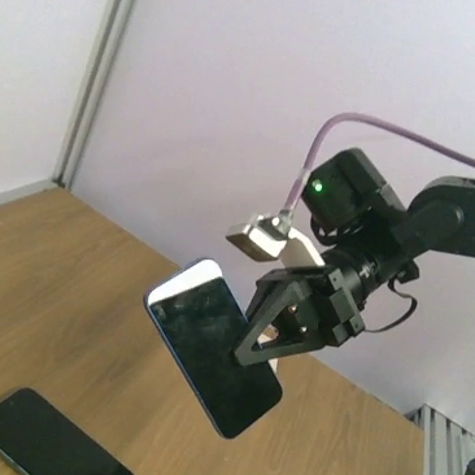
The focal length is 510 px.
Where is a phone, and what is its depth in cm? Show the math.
Pixel: (197, 317)
Endpoints: (176, 276), (256, 420)
Size in pixels = √((256 − 176)² + (420 − 276)²) = 165 px
Real size ≈ 14.3 cm
Distance from the camera = focal length × real size ÷ size in pixels = 510 × 14.3 ÷ 165 = 44.2 cm
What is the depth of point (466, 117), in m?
0.649
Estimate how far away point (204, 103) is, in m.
0.764
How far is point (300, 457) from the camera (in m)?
0.612
